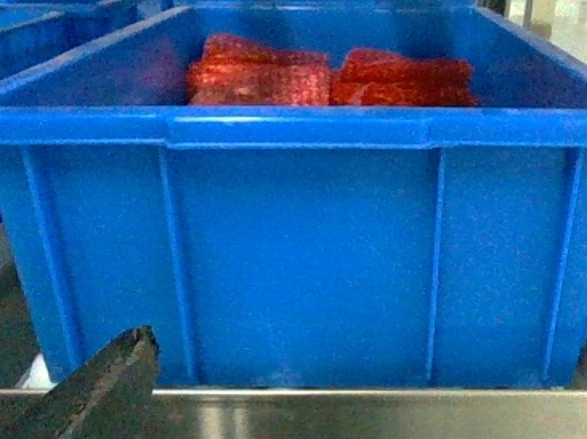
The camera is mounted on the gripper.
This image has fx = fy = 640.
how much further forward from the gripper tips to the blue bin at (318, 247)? 19.6cm
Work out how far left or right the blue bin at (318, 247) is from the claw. Left by 3.0cm
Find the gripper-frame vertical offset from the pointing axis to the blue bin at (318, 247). Down by 11.6cm
